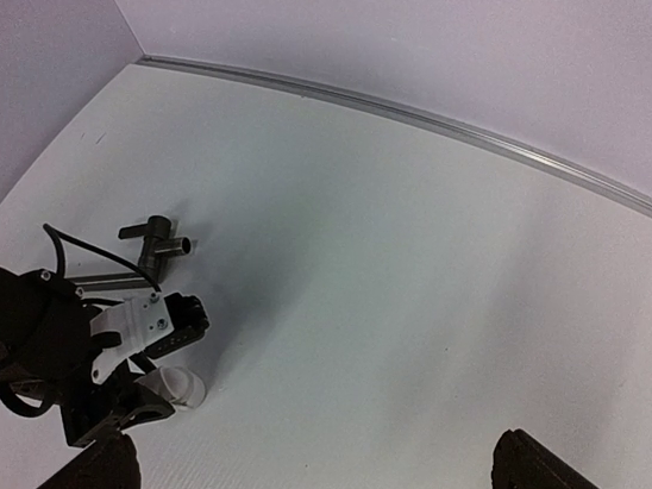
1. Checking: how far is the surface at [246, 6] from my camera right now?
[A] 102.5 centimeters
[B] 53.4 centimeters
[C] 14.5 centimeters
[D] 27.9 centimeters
[B] 53.4 centimeters
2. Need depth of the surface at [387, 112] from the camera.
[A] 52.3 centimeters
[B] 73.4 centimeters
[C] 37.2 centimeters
[A] 52.3 centimeters
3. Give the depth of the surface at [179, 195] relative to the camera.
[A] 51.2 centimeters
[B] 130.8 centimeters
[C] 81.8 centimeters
[A] 51.2 centimeters
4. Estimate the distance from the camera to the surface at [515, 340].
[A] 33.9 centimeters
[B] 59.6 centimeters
[A] 33.9 centimeters
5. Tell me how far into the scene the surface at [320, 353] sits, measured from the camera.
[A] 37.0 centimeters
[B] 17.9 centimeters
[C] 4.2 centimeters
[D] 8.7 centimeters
[A] 37.0 centimeters
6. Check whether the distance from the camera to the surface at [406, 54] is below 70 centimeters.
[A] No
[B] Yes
[B] Yes
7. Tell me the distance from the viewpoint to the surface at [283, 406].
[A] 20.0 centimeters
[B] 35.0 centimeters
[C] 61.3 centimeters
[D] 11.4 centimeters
[B] 35.0 centimeters
